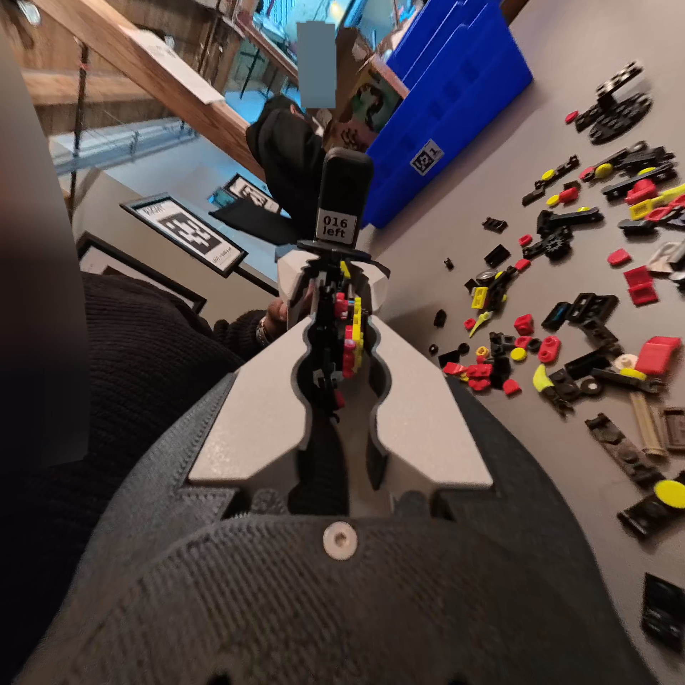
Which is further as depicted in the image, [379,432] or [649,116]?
[649,116]

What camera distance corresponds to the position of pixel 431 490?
0.206 ft

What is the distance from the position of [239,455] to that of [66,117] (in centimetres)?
489.5

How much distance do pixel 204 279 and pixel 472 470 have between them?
3.903 m

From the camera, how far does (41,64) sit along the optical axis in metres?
2.673

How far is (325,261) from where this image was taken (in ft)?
0.849

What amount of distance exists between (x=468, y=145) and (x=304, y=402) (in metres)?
0.455

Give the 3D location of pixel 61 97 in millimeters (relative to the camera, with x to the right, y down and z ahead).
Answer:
(-2697, -2351, 2759)

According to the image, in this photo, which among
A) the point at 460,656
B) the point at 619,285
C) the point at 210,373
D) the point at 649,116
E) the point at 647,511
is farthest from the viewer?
the point at 210,373

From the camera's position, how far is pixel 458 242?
29.0 cm

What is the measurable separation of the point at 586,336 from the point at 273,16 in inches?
292.00

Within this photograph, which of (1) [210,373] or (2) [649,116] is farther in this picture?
(1) [210,373]

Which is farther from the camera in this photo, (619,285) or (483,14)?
(483,14)

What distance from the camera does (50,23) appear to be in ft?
8.388

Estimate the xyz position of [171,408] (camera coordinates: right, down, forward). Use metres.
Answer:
(-0.139, 0.054, 0.234)

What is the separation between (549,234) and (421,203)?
26.9cm

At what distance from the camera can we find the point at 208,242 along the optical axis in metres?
0.929

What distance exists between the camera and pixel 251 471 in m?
0.065

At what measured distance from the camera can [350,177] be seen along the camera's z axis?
0.256m

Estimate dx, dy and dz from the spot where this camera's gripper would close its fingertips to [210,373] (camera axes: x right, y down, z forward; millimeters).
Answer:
(-131, 45, 133)

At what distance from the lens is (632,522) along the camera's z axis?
0.323 feet

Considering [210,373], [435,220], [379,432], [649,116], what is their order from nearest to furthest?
[379,432] → [649,116] → [210,373] → [435,220]

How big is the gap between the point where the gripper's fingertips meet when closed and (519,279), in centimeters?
13.5

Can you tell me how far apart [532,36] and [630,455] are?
1.872ft

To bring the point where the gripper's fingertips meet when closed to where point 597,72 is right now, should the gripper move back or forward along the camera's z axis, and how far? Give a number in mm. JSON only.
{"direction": "forward", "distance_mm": 91}

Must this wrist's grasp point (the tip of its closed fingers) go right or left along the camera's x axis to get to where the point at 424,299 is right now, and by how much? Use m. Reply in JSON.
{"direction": "right", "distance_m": 0.082}

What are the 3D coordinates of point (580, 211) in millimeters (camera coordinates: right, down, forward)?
(147, -81, 177)
